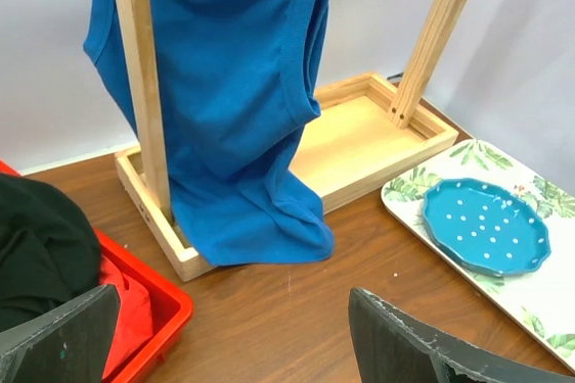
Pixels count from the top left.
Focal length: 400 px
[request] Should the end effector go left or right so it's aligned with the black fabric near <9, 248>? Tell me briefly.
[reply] Looks like left.
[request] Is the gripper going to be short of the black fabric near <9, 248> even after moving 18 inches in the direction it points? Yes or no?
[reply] no
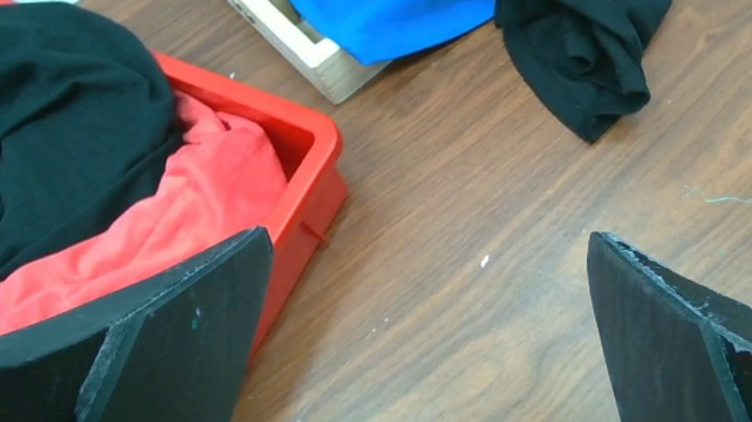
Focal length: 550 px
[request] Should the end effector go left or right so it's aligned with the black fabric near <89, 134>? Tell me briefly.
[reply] Looks like left.
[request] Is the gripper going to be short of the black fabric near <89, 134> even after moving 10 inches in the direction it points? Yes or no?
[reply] no
